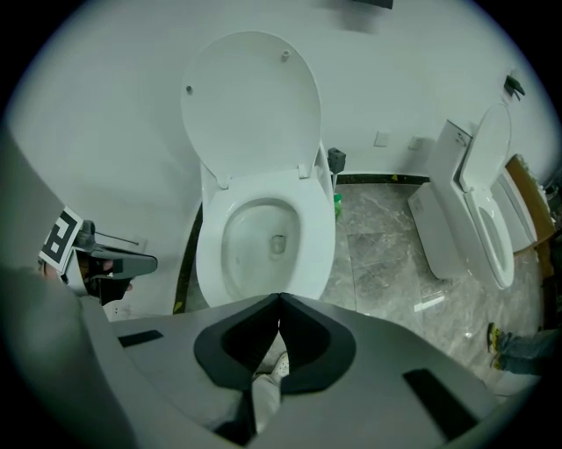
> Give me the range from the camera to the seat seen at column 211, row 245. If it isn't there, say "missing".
0.344 m
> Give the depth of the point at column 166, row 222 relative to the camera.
0.655 m
